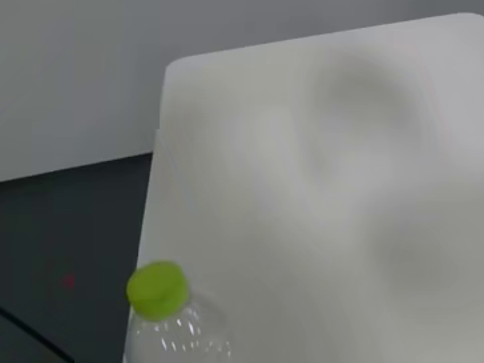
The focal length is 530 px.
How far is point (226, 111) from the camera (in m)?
0.815
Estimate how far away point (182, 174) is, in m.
0.695
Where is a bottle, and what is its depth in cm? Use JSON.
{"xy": [185, 354], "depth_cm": 28.6}
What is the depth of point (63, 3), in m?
1.667
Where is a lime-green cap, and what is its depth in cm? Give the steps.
Pixel: (156, 289)
Edge pixels: (130, 304), (185, 276)
Apparent size = sqrt((185 - 130)^2 + (304 - 276)^2) = 62 px
True size: about 3.1 cm
Distance from the camera = focal length * true size / apparent size = 530 * 3.1 / 62 = 26.5 cm
